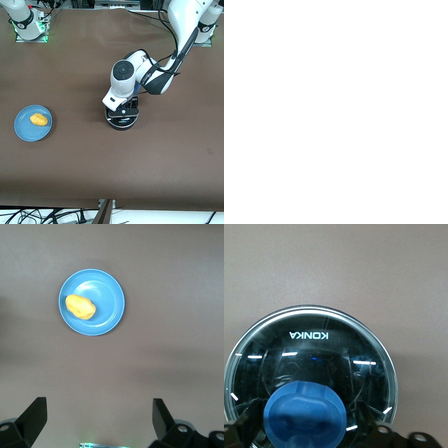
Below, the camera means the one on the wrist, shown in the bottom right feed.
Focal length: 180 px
What's the fingertip-to-target distance if the target is the blue knob at (x=305, y=410)?
Answer: About 3.4cm straight-line.
